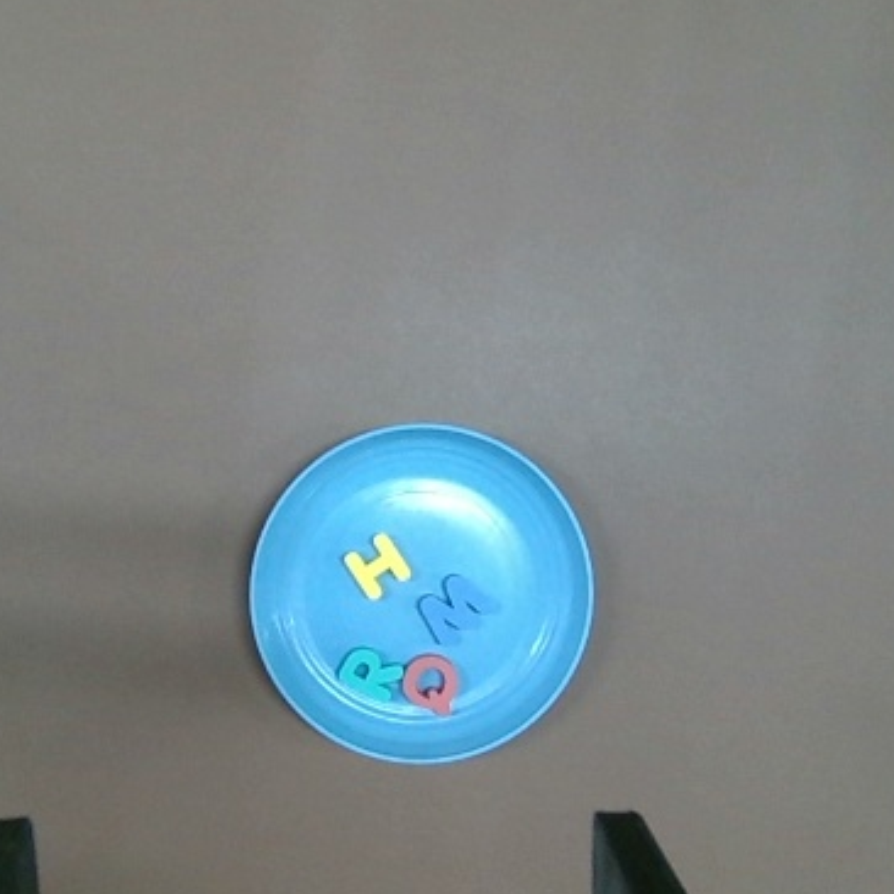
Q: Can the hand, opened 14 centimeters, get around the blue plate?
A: no
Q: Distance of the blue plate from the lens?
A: approximately 55.8 centimeters
